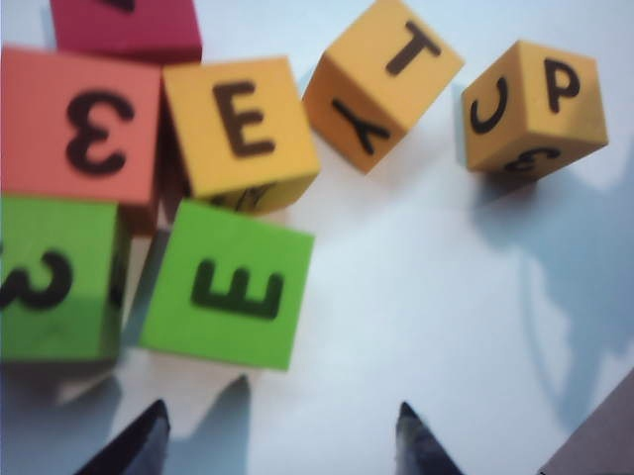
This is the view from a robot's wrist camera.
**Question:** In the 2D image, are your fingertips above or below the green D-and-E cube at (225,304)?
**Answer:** In the 2D image, the fingertips are below the green D-and-E cube at (225,304).

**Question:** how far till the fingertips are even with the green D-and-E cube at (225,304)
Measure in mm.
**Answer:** Something like 60 mm.

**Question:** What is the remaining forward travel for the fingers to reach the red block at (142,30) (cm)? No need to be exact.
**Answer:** Still 12 cm.

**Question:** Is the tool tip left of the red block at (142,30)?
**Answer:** nope

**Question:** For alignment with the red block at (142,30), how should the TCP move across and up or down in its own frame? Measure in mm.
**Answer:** You'd move 60 mm to the left and 66 mm up.

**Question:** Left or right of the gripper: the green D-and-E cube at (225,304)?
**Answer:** Hmm, left.

